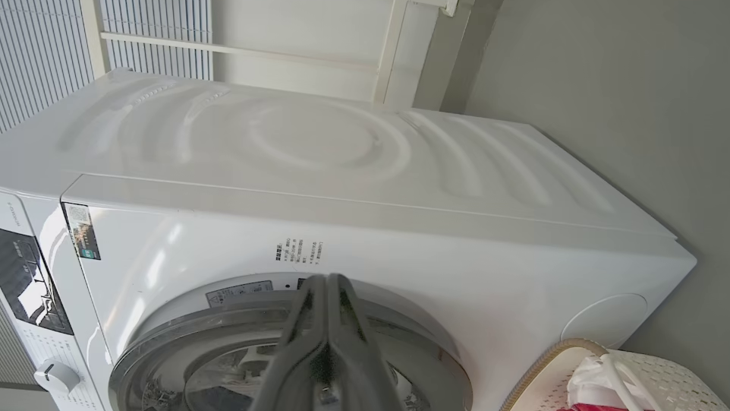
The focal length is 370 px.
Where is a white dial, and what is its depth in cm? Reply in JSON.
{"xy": [58, 378], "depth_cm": 52.4}
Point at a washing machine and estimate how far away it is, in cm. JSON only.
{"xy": [158, 205], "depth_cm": 37.4}
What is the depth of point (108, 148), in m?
0.450
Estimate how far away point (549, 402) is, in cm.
51.0
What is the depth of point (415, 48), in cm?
116.0
